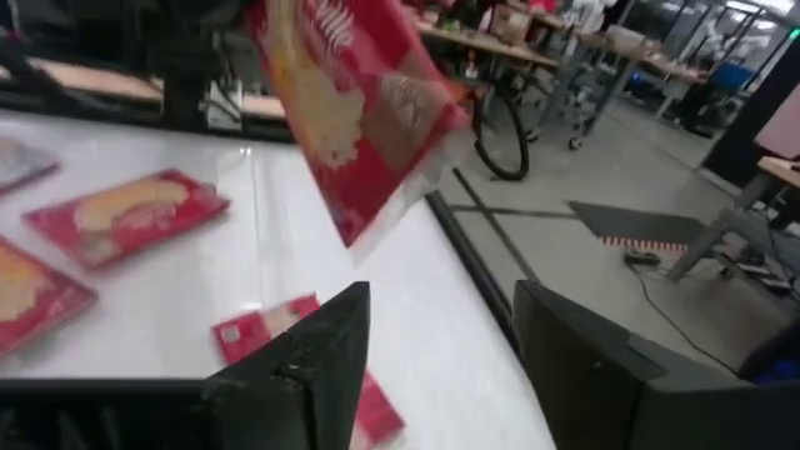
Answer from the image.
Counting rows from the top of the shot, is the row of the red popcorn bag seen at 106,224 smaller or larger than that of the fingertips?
The row number is smaller for the red popcorn bag seen at 106,224.
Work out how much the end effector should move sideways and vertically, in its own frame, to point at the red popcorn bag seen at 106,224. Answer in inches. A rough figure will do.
Go 12 in to the left and 3 in down.
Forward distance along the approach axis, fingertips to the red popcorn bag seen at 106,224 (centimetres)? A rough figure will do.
28 cm in the pointing direction.
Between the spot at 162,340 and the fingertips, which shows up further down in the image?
The spot at 162,340 is further down in the image.
